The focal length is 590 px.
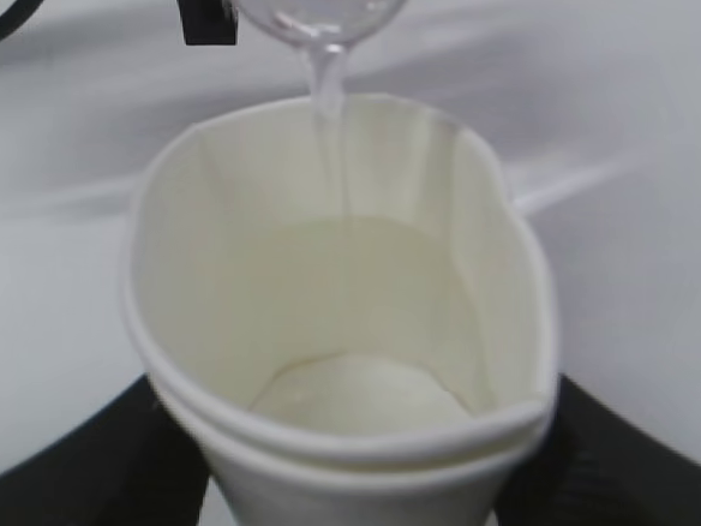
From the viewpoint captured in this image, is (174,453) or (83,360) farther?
(83,360)

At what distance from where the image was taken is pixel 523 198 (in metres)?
0.238

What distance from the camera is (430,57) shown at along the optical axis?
0.319m

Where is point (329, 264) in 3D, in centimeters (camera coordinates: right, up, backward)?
(-0.5, 0.0, -14.5)

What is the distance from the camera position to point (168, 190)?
111mm

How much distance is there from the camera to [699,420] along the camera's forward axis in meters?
0.171

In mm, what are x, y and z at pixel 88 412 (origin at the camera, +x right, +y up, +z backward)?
(-82, -47, -189)

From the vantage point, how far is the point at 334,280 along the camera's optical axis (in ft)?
0.487

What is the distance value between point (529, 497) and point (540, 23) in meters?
0.310

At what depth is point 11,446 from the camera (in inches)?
7.20

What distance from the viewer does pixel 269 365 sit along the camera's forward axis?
0.523 feet

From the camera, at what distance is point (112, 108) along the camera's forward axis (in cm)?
31.0

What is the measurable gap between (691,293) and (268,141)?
0.158 m

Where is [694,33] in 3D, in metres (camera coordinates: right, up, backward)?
(0.185, 0.124, -0.313)

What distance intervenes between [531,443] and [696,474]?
23mm

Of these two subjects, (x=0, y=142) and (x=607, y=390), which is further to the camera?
(x=0, y=142)

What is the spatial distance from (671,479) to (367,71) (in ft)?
0.917

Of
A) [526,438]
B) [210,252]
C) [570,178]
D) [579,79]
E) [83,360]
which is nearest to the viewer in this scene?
[526,438]

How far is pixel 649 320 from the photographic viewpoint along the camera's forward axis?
19.5cm

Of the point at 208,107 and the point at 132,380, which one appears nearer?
the point at 132,380

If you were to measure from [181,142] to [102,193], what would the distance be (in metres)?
0.168

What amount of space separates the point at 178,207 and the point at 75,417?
108mm

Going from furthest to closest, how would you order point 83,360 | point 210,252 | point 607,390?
point 83,360 > point 607,390 > point 210,252
